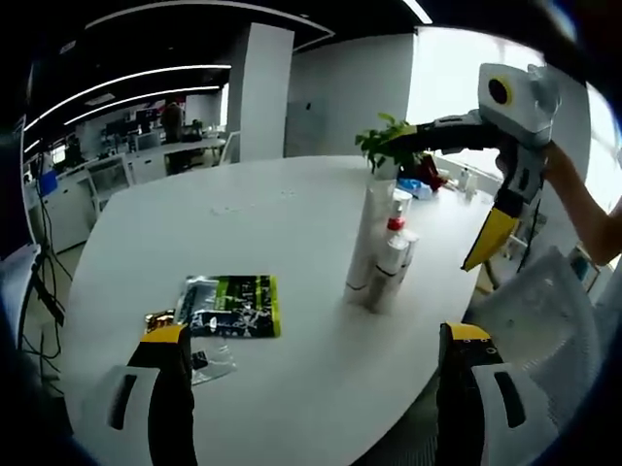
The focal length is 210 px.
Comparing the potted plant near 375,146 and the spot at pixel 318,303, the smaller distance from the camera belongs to the spot at pixel 318,303.
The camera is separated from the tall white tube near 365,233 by 24 centimetres.
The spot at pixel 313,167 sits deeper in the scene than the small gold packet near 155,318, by 85 centimetres.
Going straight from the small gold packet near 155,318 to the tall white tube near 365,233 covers 33 centimetres.
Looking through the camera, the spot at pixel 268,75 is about 220 centimetres away.
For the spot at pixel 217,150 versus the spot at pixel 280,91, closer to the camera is the spot at pixel 280,91.
